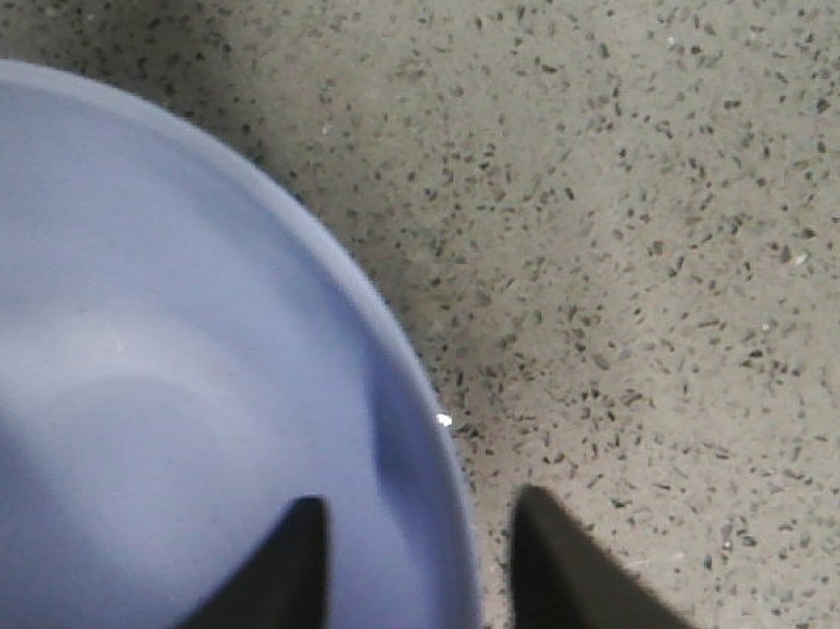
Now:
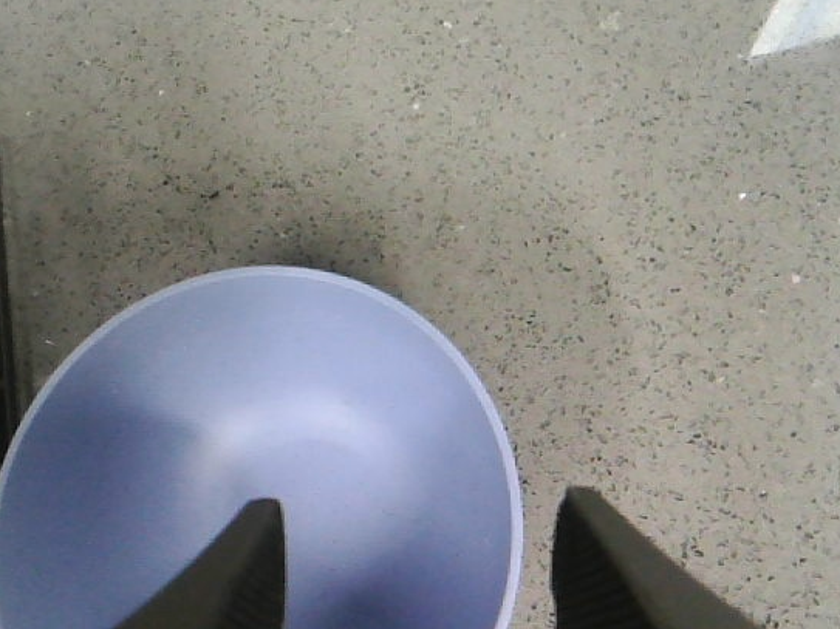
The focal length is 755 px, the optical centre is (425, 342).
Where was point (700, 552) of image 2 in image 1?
[753, 542]
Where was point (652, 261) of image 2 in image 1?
[694, 54]
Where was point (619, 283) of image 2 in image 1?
[638, 94]
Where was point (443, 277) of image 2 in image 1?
[335, 86]
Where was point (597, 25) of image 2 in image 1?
out of view
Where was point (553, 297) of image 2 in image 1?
[524, 120]
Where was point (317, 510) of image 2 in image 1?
[131, 496]
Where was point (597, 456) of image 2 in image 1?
[594, 392]
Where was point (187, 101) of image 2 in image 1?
out of view
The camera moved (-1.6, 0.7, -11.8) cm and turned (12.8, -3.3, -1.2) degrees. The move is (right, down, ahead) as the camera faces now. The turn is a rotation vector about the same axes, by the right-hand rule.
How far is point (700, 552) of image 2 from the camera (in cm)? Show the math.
Same point in image 1: (753, 542)
Lens distortion: small
With the camera's turn undone = (753, 542) rotated by (-12.8, 3.3, 1.2) degrees = (834, 755)
Disparity in y = 755 - 552 = 203 px
Pixels from centre = 755 - 342 = 413 px
Depth = (focal length · move down - pixels from centre · move ahead) / disparity = (755 · 0.7 - 413 · (-11.8)) / 203 = (528.5 - (-4873.4)) / 203 = 5401.9 / 203 = 26.6 cm
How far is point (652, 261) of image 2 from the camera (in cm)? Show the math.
Same point in image 1: (694, 54)
Lens distortion: small
With the camera's turn undone = (694, 54) rotated by (-12.8, 3.3, 1.2) degrees = (731, 237)
Disparity in x = 731 - 652 = 79 px
Pixels from centre = 731 - 425 = 306 px
Depth = (focal length · move right - pixels from centre · move ahead) / disparity = (755 · (-1.6) - 306 · (-11.8)) / 79 = (-1208 - (-3610.8)) / 79 = 2402.8 / 79 = 30.4 cm
